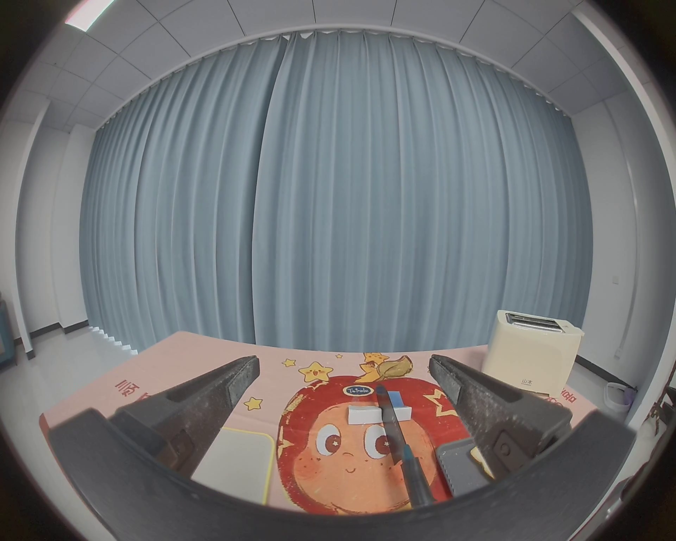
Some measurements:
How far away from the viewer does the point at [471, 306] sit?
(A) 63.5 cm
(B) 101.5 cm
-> (B) 101.5 cm
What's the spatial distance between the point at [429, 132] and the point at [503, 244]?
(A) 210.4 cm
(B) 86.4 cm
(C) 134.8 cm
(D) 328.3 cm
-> (B) 86.4 cm
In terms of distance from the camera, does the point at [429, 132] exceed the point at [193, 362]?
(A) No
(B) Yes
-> (B) Yes
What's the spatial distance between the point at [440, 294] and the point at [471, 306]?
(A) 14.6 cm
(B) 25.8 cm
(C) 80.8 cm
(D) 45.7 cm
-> (B) 25.8 cm
